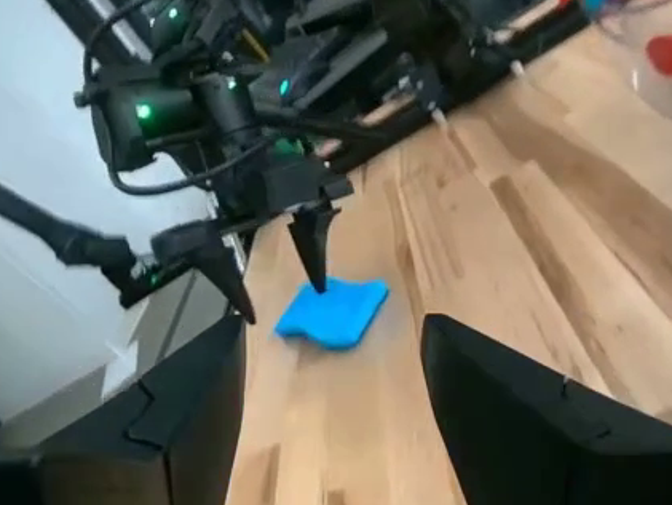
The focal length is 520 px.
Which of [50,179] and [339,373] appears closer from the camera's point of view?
[339,373]

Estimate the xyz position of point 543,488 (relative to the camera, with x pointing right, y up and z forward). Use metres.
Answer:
(0.026, -0.030, 0.068)

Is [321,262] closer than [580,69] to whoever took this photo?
Yes

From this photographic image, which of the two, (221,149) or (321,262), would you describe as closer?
(221,149)

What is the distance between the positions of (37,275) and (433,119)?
2849 millimetres

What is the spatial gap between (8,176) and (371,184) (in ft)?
8.854

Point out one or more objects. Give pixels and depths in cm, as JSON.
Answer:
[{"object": "sponge", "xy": [334, 312], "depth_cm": 45.4}]

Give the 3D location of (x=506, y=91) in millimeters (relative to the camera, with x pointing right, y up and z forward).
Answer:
(201, 190, 627)

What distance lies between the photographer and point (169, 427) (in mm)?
61

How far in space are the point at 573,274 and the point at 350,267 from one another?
0.746 ft

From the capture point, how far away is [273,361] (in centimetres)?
48.2

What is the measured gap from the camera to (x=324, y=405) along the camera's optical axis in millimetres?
395

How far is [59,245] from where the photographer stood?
2.535 ft

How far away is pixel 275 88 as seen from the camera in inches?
46.61

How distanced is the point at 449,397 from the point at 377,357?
0.315m

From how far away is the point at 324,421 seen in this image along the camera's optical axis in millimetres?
382

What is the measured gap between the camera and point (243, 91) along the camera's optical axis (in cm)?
42.0

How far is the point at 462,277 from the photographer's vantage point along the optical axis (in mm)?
418
